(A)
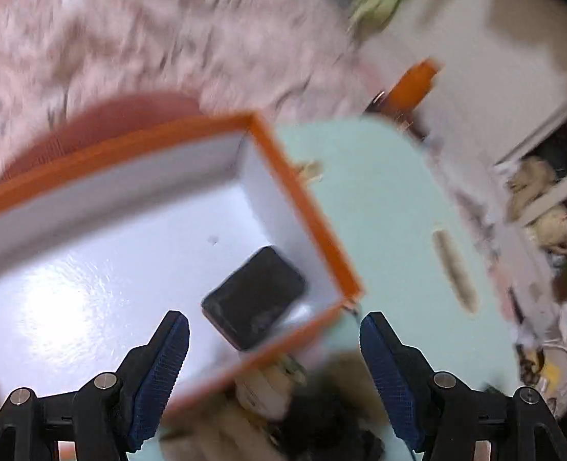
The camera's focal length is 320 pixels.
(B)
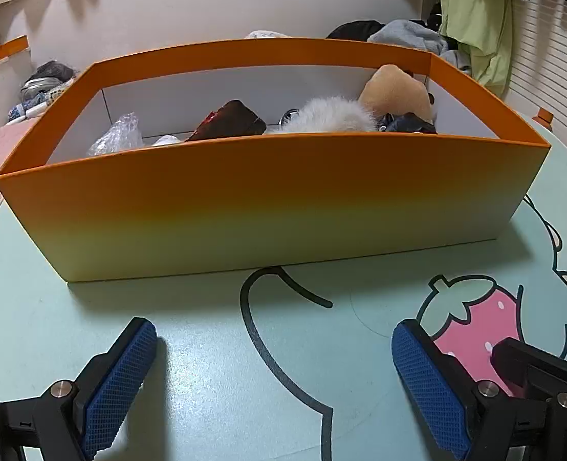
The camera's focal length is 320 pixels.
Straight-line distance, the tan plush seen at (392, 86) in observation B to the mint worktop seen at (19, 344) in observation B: 26.6cm.
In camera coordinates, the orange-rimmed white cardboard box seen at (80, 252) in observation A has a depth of 17.1cm.
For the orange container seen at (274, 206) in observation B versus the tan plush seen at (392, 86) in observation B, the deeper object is the tan plush.
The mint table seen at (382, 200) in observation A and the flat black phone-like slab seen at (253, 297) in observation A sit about 17.2cm from each other.
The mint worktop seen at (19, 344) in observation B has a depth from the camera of 10.8cm.
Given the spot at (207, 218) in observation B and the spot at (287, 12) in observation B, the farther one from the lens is the spot at (287, 12) in observation B.
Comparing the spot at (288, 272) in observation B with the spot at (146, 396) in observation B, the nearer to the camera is the spot at (146, 396) in observation B.
